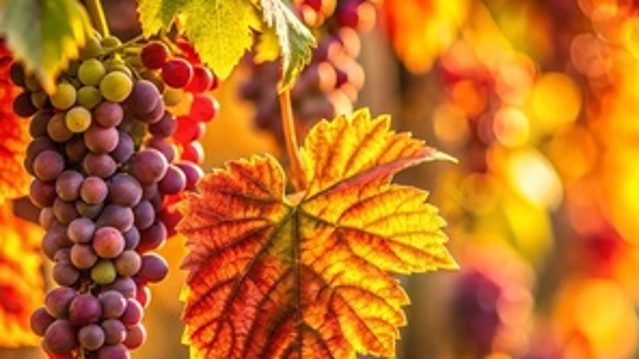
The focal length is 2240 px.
Input: The leaf stalk at pixel (292, 141) is how far from the camera?
Output: Roughly 0.925 metres from the viewpoint.
